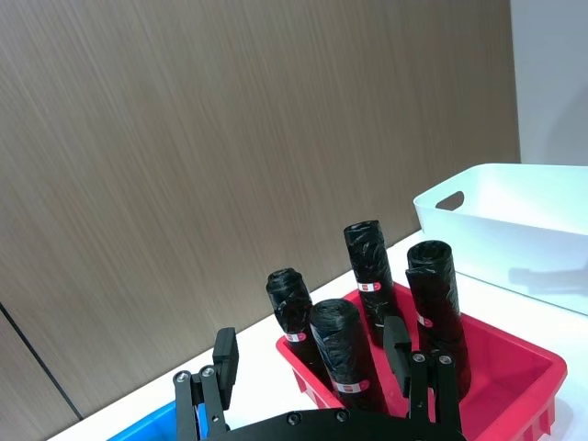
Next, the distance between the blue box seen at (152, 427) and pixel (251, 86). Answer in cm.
Somewhere around 45.7 cm.

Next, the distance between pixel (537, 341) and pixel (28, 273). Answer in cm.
Somewhere around 62.9 cm.

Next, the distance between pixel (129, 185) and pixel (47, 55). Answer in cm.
Somewhere around 17.7 cm.

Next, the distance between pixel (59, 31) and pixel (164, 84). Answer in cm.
Somewhere around 12.9 cm.

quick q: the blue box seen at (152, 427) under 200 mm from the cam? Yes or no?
No.

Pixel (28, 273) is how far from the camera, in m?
0.459 m, roughly.

